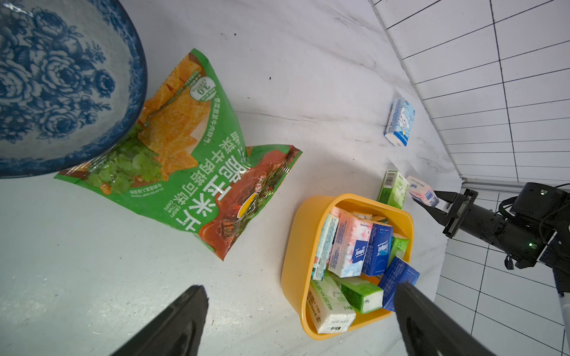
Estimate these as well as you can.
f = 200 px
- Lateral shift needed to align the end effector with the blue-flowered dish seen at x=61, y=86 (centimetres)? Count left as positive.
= +16.3
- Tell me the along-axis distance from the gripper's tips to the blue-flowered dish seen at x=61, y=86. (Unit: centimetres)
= 9.0
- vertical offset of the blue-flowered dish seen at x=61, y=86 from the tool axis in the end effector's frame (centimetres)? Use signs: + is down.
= -7.9
